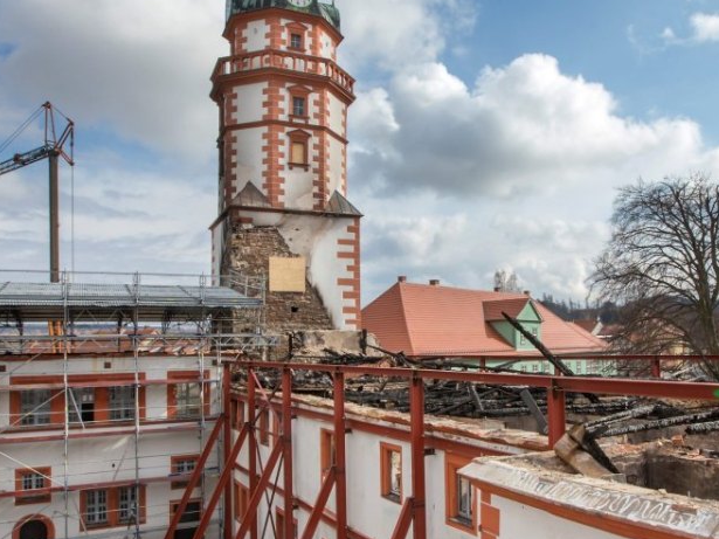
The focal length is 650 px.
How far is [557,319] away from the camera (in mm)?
49468

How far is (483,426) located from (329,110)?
19.6 m

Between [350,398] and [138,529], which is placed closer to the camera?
[350,398]

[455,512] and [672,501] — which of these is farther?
[455,512]

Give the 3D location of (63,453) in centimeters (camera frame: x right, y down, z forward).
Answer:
(-910, 575, 2089)

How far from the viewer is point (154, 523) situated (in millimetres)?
21451

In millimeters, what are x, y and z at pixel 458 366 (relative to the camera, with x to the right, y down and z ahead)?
(2340, 2267, 14912)

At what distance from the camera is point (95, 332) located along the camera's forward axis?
21.9m

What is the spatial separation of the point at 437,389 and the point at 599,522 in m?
9.96

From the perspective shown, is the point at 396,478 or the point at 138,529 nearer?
the point at 396,478

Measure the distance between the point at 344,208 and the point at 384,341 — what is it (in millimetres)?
12442

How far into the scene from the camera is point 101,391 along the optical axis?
71.1ft

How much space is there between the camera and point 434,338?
37235 millimetres

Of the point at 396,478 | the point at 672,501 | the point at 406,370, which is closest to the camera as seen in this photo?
the point at 672,501

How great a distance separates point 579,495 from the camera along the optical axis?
445 centimetres

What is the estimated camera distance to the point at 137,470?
2113 centimetres

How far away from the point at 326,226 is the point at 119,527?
12.7 m

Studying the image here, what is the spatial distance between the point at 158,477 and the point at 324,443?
10227 mm

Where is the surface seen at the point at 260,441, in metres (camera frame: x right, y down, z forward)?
(-2.73, 4.85, 18.40)

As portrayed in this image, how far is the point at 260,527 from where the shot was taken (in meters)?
18.0

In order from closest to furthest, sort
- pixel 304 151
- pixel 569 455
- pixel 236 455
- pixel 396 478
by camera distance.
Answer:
pixel 569 455 → pixel 396 478 → pixel 236 455 → pixel 304 151

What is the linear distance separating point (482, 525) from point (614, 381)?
1.86 metres

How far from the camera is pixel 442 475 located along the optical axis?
9.40 metres
